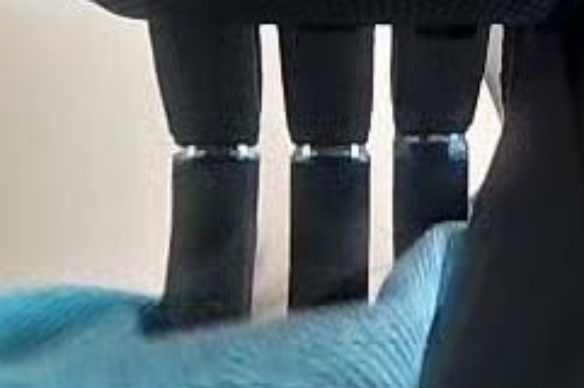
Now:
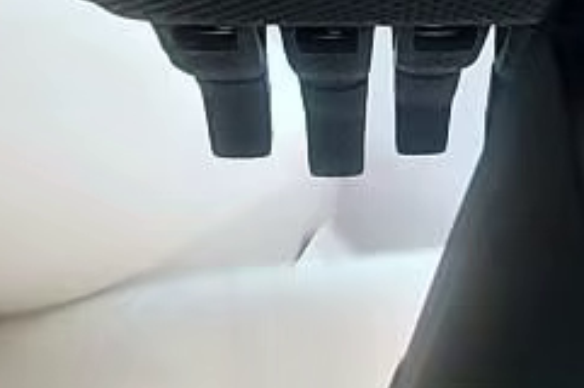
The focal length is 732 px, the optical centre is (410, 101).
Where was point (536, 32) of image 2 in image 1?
on the gripper
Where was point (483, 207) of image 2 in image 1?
on the gripper
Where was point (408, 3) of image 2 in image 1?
on the gripper
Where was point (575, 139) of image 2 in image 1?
on the gripper
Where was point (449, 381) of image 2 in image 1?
on the gripper
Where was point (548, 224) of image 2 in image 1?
on the gripper
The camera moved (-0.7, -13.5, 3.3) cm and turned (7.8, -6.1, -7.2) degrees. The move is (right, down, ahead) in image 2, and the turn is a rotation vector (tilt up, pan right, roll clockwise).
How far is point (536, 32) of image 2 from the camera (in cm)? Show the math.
Same point in image 1: it moves with the camera, so can't triangulate
Depth by eye ~ 7.4 cm
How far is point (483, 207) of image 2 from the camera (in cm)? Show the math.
Same point in image 1: it moves with the camera, so can't triangulate
Depth by eye ~ 8.2 cm
